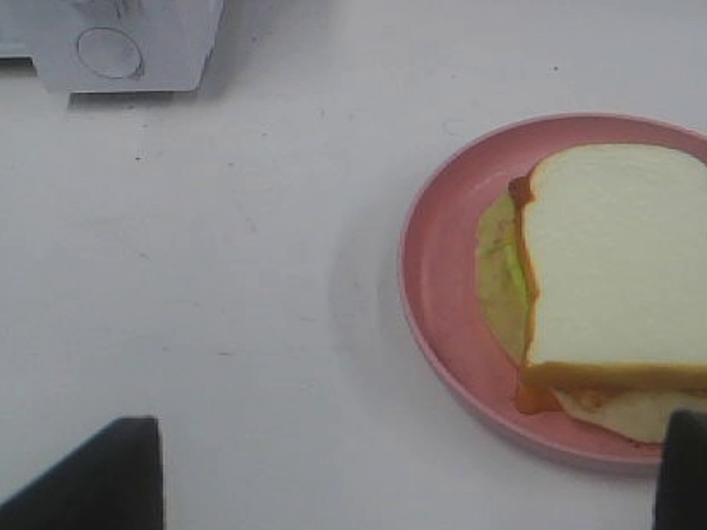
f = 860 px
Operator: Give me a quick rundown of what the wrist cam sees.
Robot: A sandwich, possibly a toy one, sits on a pink plate at the right of a white, speckled surface. Part of a grey object with a round feature on its front shows at the top left. Two dark gripper tips poke in at the bottom corners.
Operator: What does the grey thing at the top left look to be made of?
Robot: It looks like painted metal or hard plastic.
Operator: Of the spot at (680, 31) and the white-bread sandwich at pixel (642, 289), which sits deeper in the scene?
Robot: the spot at (680, 31)
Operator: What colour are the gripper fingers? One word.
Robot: Black
